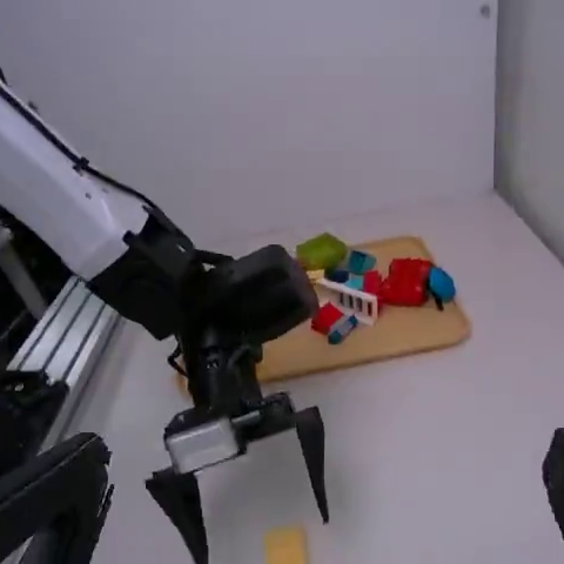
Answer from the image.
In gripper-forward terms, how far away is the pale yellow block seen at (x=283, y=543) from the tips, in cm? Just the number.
19.7
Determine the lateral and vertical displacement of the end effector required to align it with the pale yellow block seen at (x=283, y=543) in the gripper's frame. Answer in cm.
left: 3.9, then down: 31.0
